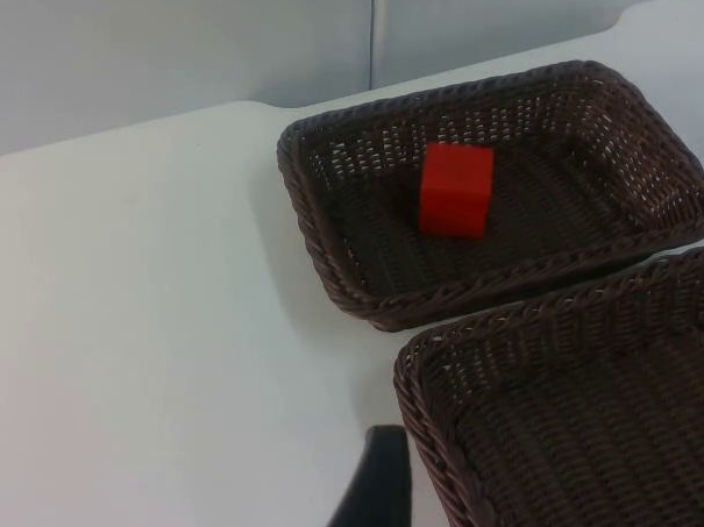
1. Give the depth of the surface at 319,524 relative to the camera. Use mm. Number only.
436
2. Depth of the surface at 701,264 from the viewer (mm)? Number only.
478
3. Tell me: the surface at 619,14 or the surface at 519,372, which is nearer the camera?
surface at 519,372
